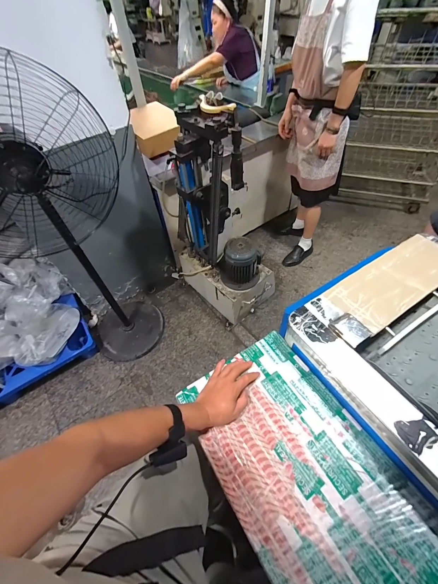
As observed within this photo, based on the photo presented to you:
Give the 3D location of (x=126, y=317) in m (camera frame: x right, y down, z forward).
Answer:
(-0.558, 0.157, 1.530)

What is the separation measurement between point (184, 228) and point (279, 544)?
1122 millimetres

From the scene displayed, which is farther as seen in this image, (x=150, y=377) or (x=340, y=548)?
(x=150, y=377)

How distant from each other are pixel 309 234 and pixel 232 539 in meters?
1.597

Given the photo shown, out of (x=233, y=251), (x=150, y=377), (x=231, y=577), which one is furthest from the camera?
(x=150, y=377)

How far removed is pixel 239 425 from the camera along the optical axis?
0.577 m

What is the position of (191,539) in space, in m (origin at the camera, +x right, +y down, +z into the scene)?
(-0.051, 0.466, 0.474)

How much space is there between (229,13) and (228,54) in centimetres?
22.0

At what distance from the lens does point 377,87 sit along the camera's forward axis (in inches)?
67.37

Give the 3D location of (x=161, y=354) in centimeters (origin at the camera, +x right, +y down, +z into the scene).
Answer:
(-33.1, 35.9, 144.6)

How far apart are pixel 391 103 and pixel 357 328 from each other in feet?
6.645

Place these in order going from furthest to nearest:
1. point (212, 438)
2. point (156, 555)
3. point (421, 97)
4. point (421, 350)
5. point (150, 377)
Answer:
point (421, 97) → point (150, 377) → point (421, 350) → point (212, 438) → point (156, 555)

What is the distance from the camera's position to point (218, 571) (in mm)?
795

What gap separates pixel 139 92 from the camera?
1.219 metres

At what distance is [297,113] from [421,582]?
5.520 ft

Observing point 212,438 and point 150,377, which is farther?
point 150,377

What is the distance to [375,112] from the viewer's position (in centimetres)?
186.0

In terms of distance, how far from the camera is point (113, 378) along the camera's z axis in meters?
1.381

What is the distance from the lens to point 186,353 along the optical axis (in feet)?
4.706

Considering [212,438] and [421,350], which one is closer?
[212,438]

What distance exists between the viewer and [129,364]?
1409mm

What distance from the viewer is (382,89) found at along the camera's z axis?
174.1 cm

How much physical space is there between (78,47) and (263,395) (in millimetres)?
1261
